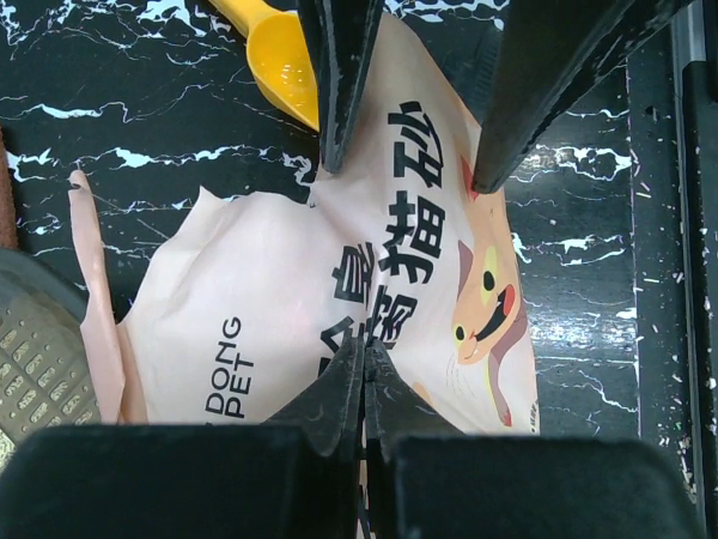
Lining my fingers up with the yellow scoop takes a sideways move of six centimetres left.
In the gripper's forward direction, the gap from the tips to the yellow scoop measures twenty-four centimetres.
